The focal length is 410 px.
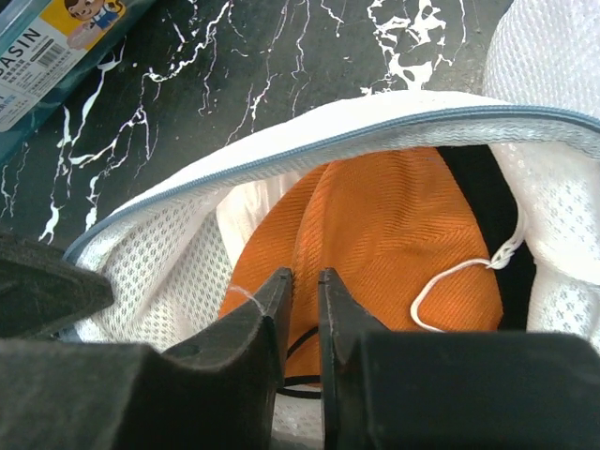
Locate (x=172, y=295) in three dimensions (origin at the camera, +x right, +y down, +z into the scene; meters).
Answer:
(-0.061, 0.034, 0.198)

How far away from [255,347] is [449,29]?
0.813ft

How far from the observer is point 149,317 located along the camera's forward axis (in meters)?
0.185

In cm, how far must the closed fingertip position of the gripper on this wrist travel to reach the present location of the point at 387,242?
5.5

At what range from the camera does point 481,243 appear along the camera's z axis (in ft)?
0.597

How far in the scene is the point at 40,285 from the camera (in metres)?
0.147

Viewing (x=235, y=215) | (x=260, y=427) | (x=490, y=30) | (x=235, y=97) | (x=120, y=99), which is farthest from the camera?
(x=120, y=99)

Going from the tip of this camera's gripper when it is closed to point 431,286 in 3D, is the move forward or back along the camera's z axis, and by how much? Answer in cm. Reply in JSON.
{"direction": "forward", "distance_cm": 3.4}

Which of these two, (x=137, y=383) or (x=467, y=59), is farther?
(x=467, y=59)

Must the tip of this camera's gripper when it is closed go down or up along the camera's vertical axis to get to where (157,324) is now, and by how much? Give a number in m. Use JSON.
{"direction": "down", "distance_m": 0.026}

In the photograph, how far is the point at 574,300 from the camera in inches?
5.19

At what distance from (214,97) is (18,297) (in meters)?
0.188

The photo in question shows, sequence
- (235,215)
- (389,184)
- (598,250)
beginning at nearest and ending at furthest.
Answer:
(598,250) < (389,184) < (235,215)

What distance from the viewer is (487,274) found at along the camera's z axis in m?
0.184

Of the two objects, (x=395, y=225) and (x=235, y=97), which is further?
(x=235, y=97)

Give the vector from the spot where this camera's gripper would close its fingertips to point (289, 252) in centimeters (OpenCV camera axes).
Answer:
(-0.6, -0.7, 2.5)

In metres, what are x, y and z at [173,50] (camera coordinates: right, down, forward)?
(-0.092, -0.128, 0.302)

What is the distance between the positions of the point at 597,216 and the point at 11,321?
0.199m

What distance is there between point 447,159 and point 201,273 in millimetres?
131

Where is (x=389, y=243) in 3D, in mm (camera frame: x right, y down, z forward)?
(41, 8, 186)

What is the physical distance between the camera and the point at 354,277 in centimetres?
18.2

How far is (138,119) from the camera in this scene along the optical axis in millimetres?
304

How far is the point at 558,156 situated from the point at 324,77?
0.171 m

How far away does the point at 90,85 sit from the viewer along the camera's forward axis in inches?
12.55

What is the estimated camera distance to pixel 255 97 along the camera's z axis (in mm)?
280

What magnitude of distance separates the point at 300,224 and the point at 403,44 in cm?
16.0

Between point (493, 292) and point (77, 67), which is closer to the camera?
point (493, 292)
